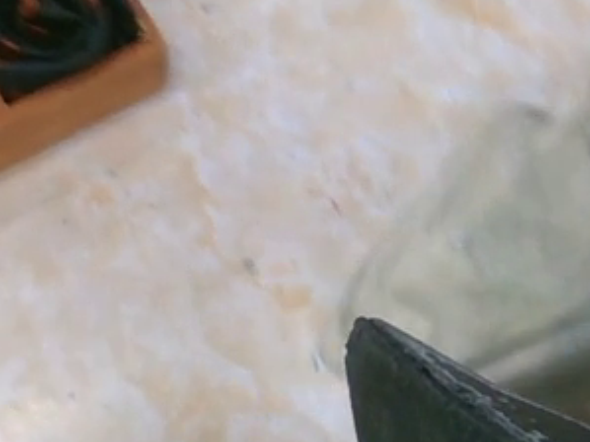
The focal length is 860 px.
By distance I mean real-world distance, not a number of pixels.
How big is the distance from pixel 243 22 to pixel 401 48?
0.09 metres

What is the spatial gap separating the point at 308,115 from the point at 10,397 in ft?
0.71

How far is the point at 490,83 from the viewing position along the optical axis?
0.50 m

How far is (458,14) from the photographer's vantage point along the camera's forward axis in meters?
0.52

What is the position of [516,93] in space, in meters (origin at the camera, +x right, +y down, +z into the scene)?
(0.118, -0.070, 0.504)

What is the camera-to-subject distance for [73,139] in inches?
17.63

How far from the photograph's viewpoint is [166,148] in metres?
0.46

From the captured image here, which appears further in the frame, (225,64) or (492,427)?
(225,64)

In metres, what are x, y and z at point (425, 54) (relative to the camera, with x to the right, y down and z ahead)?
(0.070, -0.094, 0.503)

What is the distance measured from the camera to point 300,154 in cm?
46.8

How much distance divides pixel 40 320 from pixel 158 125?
0.12 metres

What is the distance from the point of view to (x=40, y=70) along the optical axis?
0.39 metres

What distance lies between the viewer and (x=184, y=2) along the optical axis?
0.49 metres

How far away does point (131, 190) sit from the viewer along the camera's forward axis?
0.44 meters

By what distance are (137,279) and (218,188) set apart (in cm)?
6.6

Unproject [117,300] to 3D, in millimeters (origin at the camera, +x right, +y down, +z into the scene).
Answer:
(-90, 40, 423)

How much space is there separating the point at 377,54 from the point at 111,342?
22.1 cm

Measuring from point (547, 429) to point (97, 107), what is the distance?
367mm

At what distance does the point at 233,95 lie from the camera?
1.554ft
